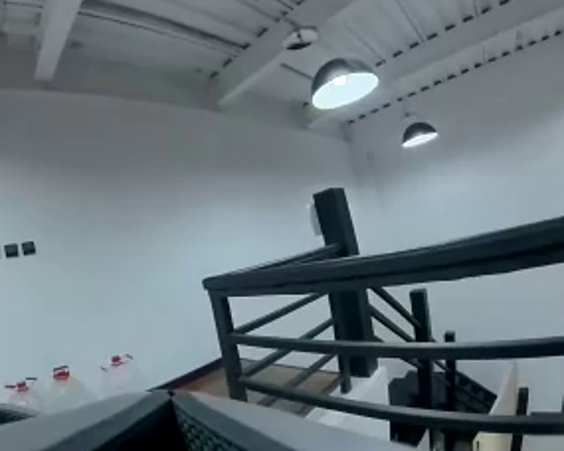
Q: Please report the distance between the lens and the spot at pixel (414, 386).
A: 347 cm
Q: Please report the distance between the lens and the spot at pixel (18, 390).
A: 114 cm
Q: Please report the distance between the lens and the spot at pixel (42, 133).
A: 170 cm
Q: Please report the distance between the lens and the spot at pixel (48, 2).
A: 129 cm
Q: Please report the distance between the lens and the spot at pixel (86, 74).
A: 203 cm
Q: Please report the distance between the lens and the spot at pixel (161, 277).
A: 232 cm
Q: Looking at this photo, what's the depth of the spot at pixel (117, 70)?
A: 229 cm
